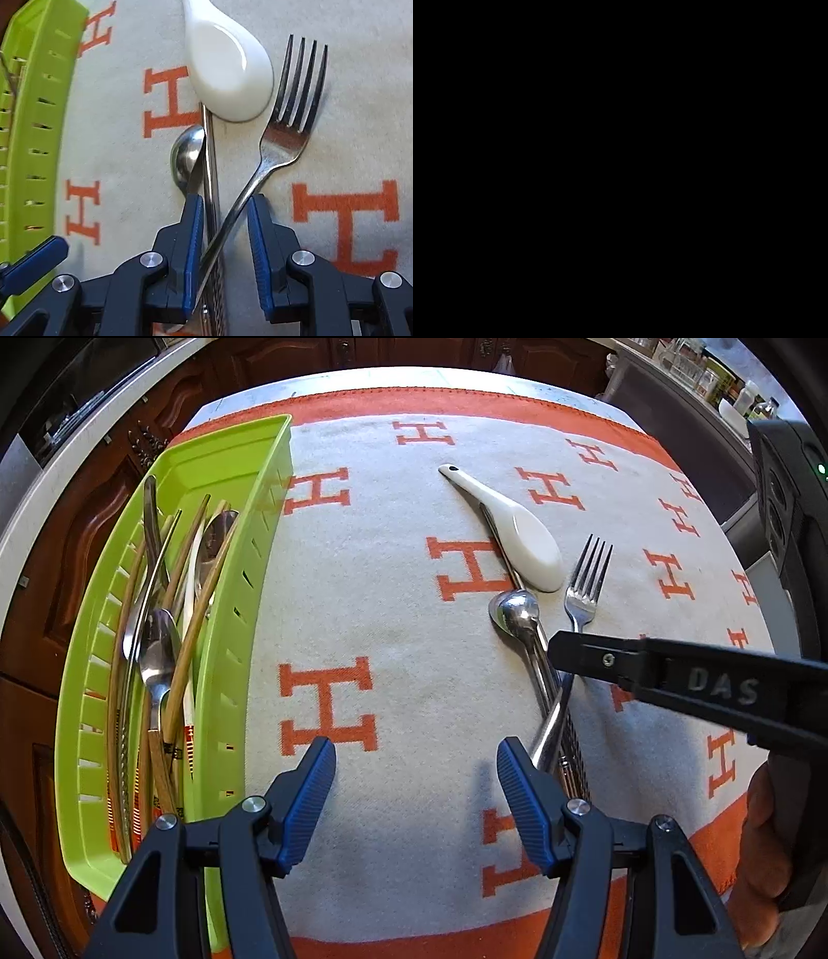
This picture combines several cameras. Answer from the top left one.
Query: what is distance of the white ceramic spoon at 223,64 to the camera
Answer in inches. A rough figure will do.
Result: 5 in
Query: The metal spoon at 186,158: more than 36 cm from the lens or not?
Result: nope
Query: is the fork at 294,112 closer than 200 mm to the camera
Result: yep
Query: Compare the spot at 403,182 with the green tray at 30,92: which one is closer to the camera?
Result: the spot at 403,182
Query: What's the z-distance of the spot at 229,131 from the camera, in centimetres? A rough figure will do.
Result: 14 cm
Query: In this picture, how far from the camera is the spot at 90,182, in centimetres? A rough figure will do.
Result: 20 cm
